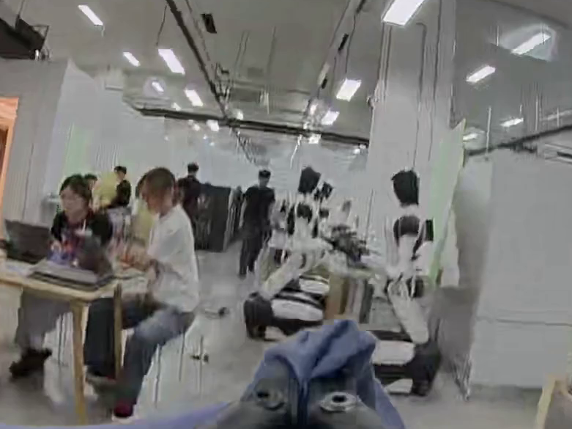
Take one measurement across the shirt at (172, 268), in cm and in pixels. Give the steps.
Physical size: about 53.2 cm
Endpoints: (170, 209), (175, 309)
Size in the image = sqrt((175 - 170)^2 + (309 - 209)^2) = 100 px
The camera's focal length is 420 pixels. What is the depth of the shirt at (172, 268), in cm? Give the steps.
Distance from the camera = focal length * physical size / size in the image = 420 * 53.2 / 100 = 223.4 cm
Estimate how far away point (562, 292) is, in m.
2.657
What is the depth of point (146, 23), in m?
6.797
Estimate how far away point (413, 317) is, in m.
2.750
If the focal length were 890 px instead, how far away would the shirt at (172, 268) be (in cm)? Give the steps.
Distance from the camera = focal length * physical size / size in the image = 890 * 53.2 / 100 = 473.5 cm
